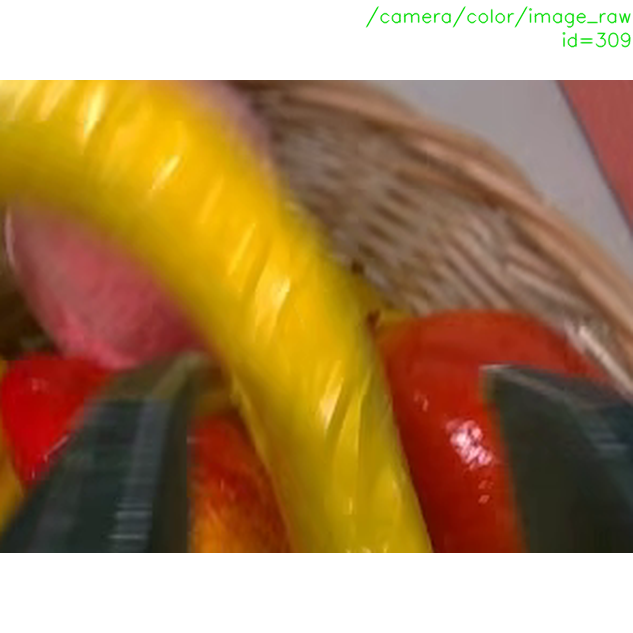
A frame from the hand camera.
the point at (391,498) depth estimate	117 mm.
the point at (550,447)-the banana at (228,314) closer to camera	The point at (550,447).
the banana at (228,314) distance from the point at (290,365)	11 mm.
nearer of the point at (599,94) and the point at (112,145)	The point at (112,145).
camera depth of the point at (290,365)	115 mm.
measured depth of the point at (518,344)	167 mm.
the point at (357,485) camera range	115 mm.
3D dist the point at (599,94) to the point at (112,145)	336 mm.
